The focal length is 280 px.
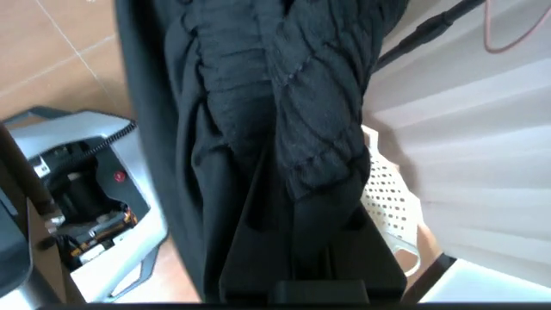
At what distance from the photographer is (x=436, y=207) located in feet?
3.98

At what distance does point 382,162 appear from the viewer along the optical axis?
1.00 meters

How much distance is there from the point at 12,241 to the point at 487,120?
99.1 centimetres

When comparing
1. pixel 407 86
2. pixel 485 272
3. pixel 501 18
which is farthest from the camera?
pixel 485 272

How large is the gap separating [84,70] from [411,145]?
4.175ft

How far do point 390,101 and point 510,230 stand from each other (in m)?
0.60

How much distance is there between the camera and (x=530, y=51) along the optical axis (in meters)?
0.59

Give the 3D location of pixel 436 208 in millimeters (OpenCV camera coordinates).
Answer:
(710, 228, 1218)

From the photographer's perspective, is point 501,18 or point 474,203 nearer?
point 501,18

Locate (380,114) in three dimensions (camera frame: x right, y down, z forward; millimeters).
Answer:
(436, -174, 1140)

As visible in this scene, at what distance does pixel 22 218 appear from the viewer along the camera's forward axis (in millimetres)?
237

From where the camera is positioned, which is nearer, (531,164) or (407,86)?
(531,164)

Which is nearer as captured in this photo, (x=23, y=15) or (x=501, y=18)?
(x=501, y=18)

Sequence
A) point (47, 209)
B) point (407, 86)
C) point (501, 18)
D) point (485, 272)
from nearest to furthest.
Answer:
point (47, 209) < point (501, 18) < point (407, 86) < point (485, 272)

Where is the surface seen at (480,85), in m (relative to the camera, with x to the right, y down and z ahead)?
(0.545, -0.190, 0.726)

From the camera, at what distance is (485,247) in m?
1.09

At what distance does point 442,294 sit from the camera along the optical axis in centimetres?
123.3

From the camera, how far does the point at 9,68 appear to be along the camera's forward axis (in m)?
0.93

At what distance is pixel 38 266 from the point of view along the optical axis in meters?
0.22

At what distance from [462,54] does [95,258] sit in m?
1.13

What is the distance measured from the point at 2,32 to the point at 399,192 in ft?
4.94

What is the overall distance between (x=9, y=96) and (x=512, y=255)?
1.85 m

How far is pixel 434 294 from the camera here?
1264 millimetres
